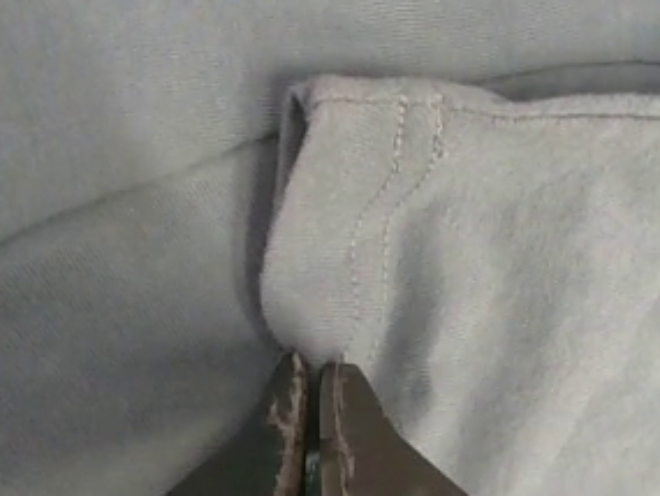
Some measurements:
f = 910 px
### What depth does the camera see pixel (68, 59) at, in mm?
126 millimetres or so.

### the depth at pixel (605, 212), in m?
The camera is 0.166 metres from pixel (605, 212).

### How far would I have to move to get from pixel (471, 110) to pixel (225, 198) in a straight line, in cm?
About 4.3 centimetres, straight-line.

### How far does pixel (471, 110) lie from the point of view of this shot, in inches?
5.8 inches, roughly.

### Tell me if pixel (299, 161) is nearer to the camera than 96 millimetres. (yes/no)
No.

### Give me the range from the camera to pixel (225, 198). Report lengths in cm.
The depth is 13.9 centimetres.

